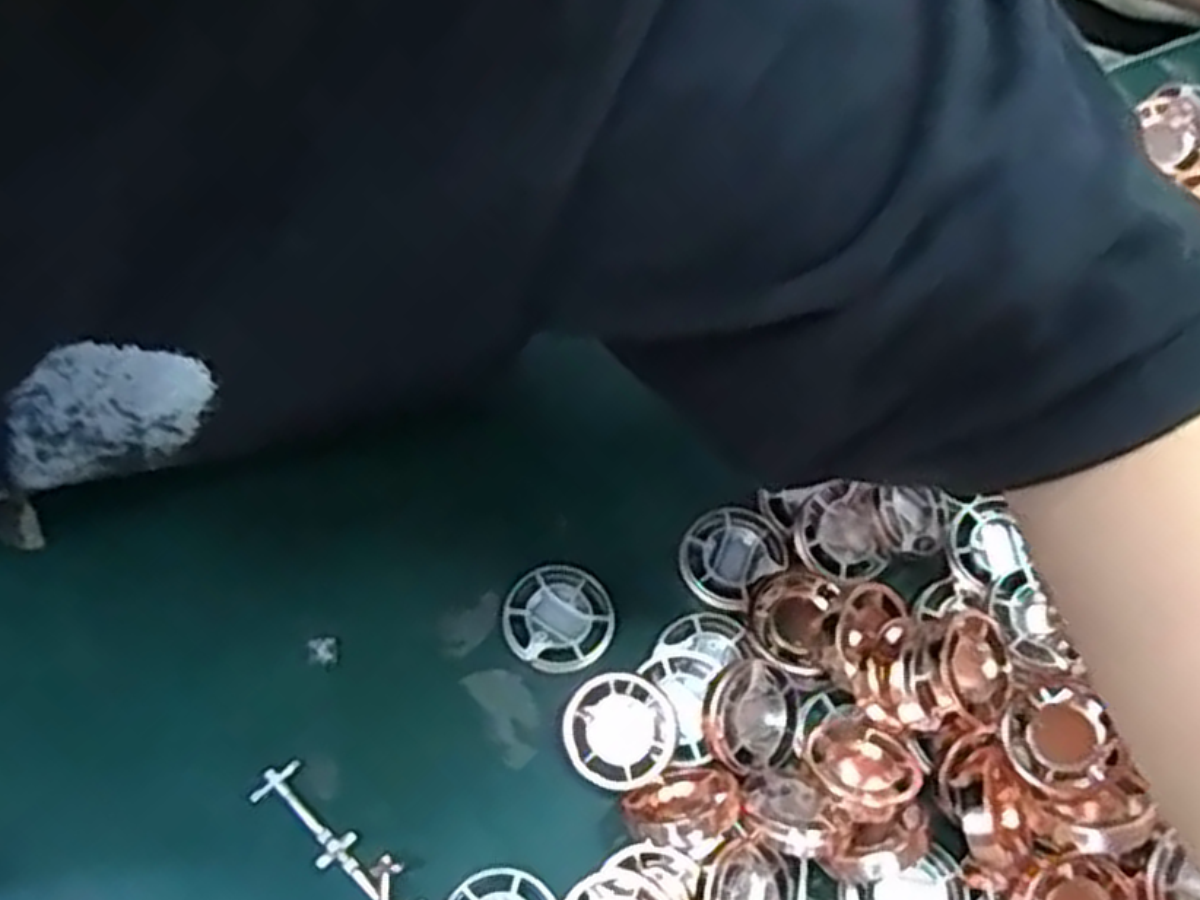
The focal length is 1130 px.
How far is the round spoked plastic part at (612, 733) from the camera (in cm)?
38.2
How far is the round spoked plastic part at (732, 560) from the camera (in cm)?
41.6
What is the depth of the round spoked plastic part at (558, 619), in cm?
40.4
